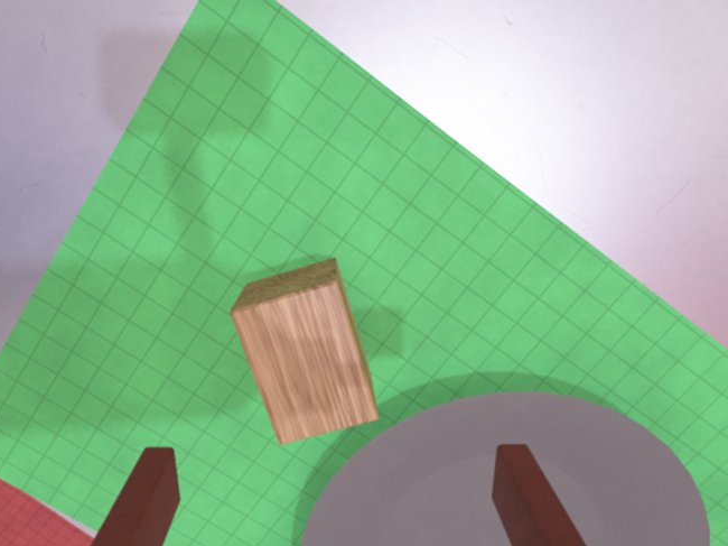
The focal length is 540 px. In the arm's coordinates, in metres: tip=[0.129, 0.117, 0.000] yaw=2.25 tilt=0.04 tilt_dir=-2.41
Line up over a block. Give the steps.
Block: pixel (305, 352)
Going straight down, the gripper lands at: (334, 372)
Gap right in the image ≈ -0.013 m
Gap up in the image ≈ 0.009 m
Image right, in the arm's axes = (cos(yaw), sin(yaw)) = (cos(2.25), sin(2.25)) = (-0.628, 0.778)
Image up, in the arm's axes = (-sin(yaw), cos(yaw)) = (-0.778, -0.628)
Move = gap right × image right + gap up × image up = -0.013 × (-0.628, 0.778) + 0.009 × (-0.778, -0.628) = (0.001, -0.016) m
Target = tip + move = (0.129, 0.117) + (0.001, -0.016) = (0.130, 0.101) m
Length of the move = √(0.001² + (-0.016)²) = 0.016 m
Lined up to begin with (within 0.02 m)? 0.016 < 0.02, so yes
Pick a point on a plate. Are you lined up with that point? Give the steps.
Plate: pixel (448, 523)
Going straight down, the gripper lands at: (334, 372)
Gap right in the image ≈ 0.065 m
Gap up in the image ≈ -0.115 m
Image right, in the arm's axes = (cos(yaw), sin(yaw)) = (cos(2.25), sin(2.25)) = (-0.628, 0.778)
Image up, in the arm's axes = (-sin(yaw), cos(yaw)) = (-0.778, -0.628)
Move = gap right × image right + gap up × image up = 0.065 × (-0.628, 0.778) + (-0.115) × (-0.778, -0.628) = (0.049, 0.123) m
Target = tip + move = (0.129, 0.117) + (0.049, 0.123) = (0.178, 0.240) m
Length of the move = √(0.049² + 0.123²) = 0.132 m
Lined up (within 0.02 m)? 0.132 ≥ 0.02, so no
